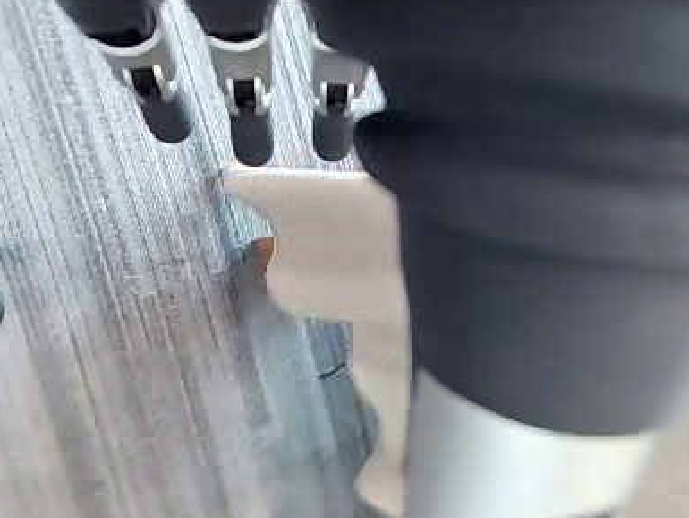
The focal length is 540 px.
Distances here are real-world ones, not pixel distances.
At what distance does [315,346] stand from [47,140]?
38.1 cm

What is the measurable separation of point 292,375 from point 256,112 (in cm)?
53.2

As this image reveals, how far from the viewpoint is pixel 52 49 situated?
0.501m

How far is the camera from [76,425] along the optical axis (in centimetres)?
53.7

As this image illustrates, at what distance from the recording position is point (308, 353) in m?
0.671

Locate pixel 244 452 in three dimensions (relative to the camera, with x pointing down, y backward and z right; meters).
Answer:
(0.224, -0.633, -0.117)

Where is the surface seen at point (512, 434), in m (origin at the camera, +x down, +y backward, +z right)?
(0.022, -0.072, 0.021)

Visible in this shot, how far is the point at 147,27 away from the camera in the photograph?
113 millimetres

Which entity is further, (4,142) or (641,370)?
(4,142)

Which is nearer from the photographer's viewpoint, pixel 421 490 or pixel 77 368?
pixel 421 490

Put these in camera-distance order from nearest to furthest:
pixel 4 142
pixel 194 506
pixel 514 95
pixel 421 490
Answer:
1. pixel 514 95
2. pixel 421 490
3. pixel 4 142
4. pixel 194 506

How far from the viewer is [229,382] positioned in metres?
0.621

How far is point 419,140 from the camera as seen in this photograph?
0.062m

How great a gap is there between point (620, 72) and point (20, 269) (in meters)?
0.566

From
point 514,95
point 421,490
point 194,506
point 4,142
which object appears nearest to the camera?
point 514,95

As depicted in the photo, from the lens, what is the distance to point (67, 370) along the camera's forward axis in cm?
53.0

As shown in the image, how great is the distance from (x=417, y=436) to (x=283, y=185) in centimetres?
40.6

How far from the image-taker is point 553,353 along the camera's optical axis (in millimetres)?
66

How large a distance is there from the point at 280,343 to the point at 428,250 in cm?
59.9

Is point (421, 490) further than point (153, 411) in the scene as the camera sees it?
No

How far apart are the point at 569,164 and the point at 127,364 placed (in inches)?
22.72

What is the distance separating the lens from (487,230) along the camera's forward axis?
6.1cm

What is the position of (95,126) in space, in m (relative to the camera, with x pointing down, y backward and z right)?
(-0.134, -0.527, -0.254)
